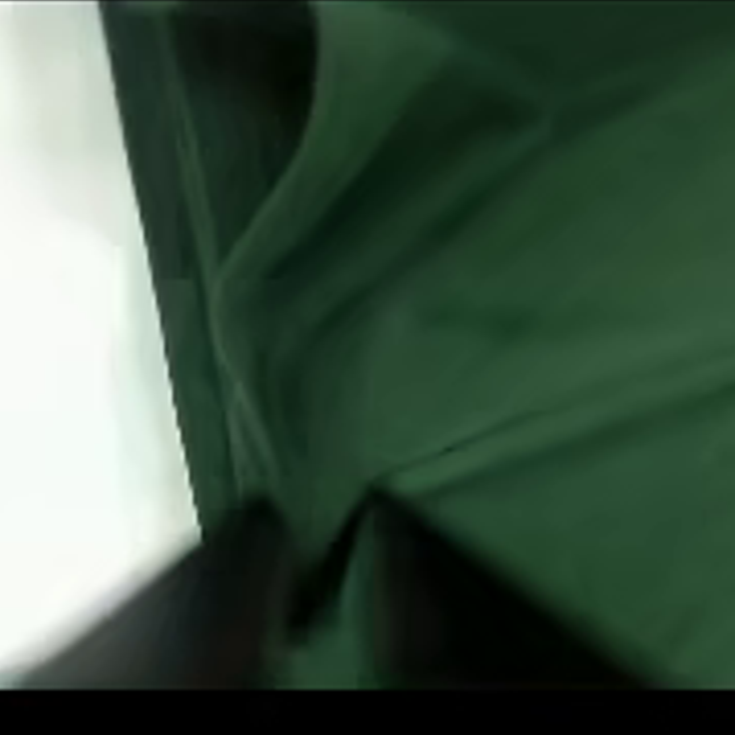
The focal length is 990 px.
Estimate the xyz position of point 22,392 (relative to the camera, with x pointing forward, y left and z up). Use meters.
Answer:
(0.211, 0.075, -0.005)

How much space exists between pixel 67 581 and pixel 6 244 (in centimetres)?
8.2

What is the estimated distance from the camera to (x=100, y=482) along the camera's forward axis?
225 millimetres

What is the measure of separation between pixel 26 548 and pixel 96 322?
0.056m

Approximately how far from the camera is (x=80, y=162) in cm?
19.9

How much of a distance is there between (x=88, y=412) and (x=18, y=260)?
0.123 ft

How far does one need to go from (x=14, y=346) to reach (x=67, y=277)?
1.9 centimetres

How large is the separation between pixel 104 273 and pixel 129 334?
0.015 metres

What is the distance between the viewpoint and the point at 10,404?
212 mm

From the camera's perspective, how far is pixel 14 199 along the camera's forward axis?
0.197 meters

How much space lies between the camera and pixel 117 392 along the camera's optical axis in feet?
0.718

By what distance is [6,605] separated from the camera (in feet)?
0.748

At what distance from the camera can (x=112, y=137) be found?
200 millimetres

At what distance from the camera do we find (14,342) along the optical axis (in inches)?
8.15

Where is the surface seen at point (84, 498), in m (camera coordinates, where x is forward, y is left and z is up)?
(0.225, 0.065, -0.030)

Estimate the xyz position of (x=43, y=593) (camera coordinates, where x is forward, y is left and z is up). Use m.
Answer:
(0.230, 0.076, -0.053)

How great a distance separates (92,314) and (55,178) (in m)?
0.030

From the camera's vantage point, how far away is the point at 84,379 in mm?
215
